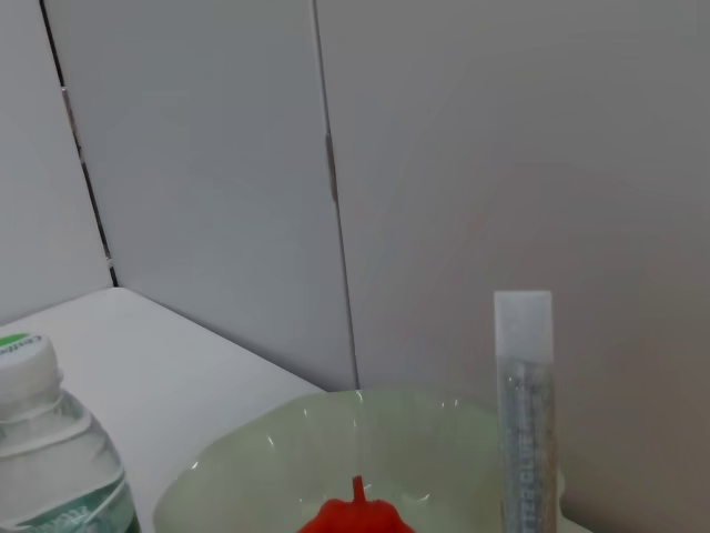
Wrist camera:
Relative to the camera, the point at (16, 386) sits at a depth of 10.7 in.
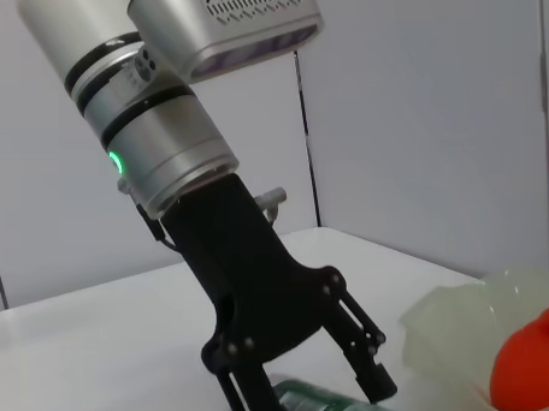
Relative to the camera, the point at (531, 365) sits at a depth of 16.1 in.
